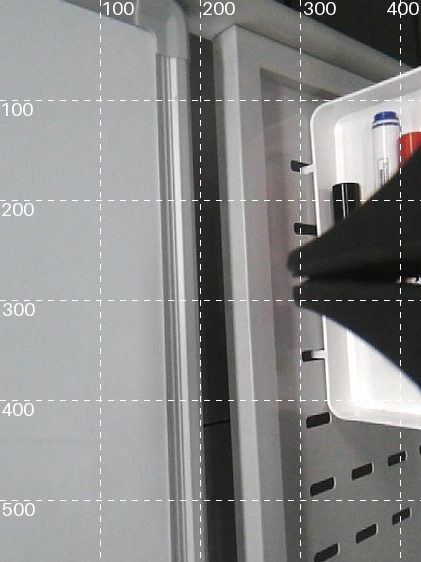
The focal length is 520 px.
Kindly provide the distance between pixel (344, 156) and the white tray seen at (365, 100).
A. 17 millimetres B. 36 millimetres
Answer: B.
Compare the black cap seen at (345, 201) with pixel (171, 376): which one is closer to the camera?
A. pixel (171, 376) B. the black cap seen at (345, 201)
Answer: A.
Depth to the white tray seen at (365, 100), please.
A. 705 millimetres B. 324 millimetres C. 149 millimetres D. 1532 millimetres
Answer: B.
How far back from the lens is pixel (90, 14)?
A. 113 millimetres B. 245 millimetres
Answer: B.
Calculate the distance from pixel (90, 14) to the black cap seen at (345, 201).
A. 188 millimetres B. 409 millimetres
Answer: A.
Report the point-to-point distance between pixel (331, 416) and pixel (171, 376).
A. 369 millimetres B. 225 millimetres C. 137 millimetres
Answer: C.
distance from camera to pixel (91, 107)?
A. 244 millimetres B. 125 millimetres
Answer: A.
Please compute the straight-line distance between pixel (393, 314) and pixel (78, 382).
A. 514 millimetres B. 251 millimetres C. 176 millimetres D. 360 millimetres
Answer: C.
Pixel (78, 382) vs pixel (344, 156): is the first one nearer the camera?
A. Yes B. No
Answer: A.
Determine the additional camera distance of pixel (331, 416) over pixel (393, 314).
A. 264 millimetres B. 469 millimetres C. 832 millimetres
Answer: A.
